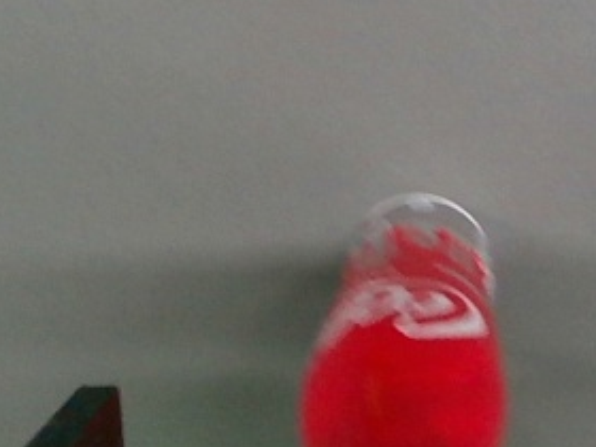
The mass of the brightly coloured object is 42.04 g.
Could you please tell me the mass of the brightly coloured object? Its mass is 42.04 g.
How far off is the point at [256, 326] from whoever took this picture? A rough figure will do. About 329 mm.
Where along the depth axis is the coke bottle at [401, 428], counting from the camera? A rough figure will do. About 164 mm.
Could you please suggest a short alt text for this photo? Blurry red bottle-like object on grey
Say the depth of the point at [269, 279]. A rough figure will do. About 322 mm.
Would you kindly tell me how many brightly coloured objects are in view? Just one
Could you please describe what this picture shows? A blurry, shiny red bottle-like object with white markings and a clear rounded end is seen against a plain grey surface, with part of something dark in the bottom left corner.
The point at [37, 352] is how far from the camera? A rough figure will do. About 345 mm.
